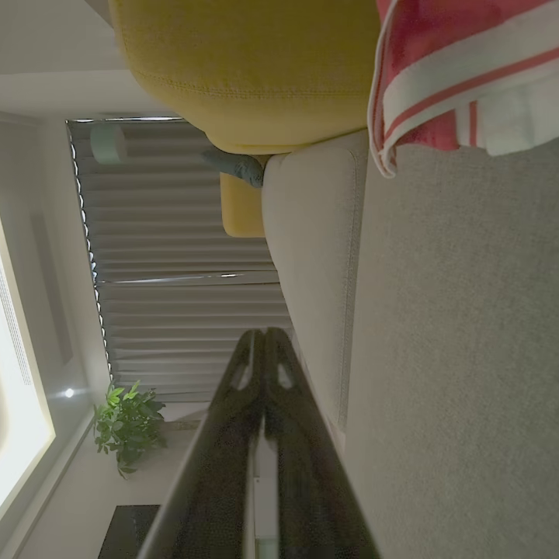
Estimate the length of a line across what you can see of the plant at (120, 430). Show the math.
Real size: about 70.3 cm
Endpoints: (98, 449), (155, 401)
Apparent size = sqrt((155 - 98)^2 + (449 - 401)^2) = 75 px
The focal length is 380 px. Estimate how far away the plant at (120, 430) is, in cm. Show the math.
Distance = focal length * real size / apparent size = 380 * 70.3 / 75 = 356.2 cm
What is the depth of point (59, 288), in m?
3.827
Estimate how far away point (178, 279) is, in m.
3.953
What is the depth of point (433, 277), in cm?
23.1
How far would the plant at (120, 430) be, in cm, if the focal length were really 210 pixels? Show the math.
Distance = focal length * real size / apparent size = 210 * 70.3 / 75 = 196.8 cm
